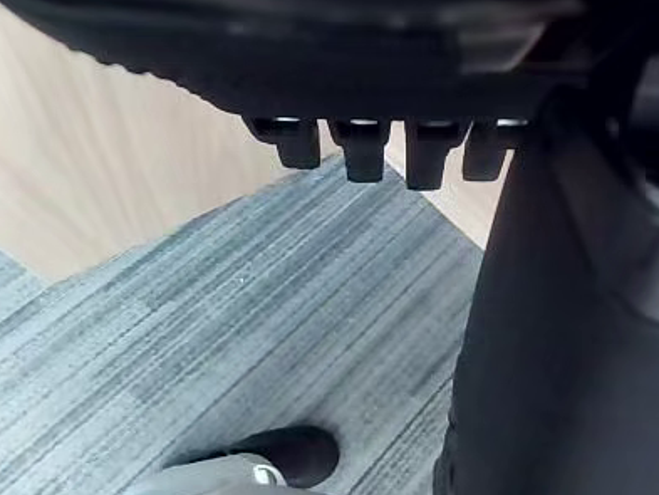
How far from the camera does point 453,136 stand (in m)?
0.10

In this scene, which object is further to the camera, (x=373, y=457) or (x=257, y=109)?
(x=373, y=457)

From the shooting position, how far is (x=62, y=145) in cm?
39.2

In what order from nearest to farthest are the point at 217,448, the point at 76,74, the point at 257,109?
the point at 257,109, the point at 76,74, the point at 217,448

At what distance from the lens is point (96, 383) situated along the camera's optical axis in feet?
1.96

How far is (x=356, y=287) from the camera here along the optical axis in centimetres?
64.3

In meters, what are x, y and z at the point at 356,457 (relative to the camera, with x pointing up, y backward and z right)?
(-0.241, -0.580, 0.032)

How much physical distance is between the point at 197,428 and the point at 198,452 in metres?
0.03

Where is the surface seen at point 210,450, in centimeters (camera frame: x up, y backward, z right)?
(-22.3, -57.9, -12.9)

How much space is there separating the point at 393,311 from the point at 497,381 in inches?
22.82

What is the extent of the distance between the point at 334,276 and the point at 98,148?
1.041ft

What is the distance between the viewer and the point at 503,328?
61mm

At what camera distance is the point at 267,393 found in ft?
1.96

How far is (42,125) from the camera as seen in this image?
1.202 feet

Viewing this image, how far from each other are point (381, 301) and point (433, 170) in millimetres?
526

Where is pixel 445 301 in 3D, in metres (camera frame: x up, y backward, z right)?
(-0.071, -0.643, 0.153)

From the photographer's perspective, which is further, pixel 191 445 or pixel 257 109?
pixel 191 445

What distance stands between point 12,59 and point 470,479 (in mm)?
343

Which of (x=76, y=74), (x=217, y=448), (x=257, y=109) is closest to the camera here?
(x=257, y=109)

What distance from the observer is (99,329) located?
614mm

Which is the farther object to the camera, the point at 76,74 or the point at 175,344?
the point at 175,344

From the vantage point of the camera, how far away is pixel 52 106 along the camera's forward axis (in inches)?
13.97

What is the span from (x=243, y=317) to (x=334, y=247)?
0.467 feet
